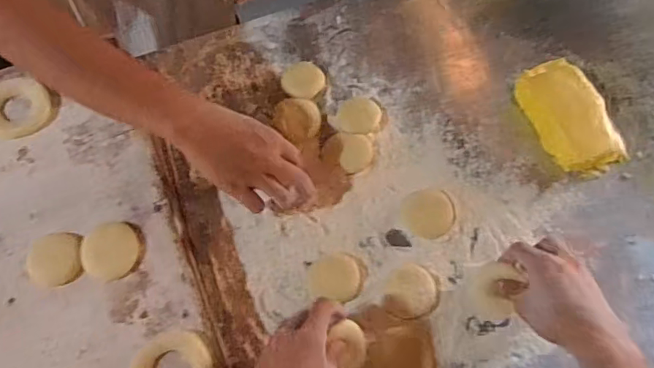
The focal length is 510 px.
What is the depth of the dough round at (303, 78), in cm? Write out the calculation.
Endpoints: (280, 80), (326, 80)
Physical size ≈ 6.3 cm
Size in pixels = 326 − 280 = 46 px
Depth = focal length × physical size / size in pixels = 510 × 6.3 / 46 = 69.8 cm
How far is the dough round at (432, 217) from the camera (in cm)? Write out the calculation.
Endpoints: (401, 213), (456, 213)
Physical size ≈ 6.6 cm
Size in pixels = 456 − 401 = 55 px
Depth = focal length × physical size / size in pixels = 510 × 6.6 / 55 = 61.2 cm
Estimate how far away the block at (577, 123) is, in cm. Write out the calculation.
Endpoints: (539, 64), (601, 170)
Physical size ≈ 15.3 cm
Size in pixels = √((601 − 539)² + (170 − 64)²) = 123 px
Depth = focal length × physical size / size in pixels = 510 × 15.3 / 123 = 63.4 cm
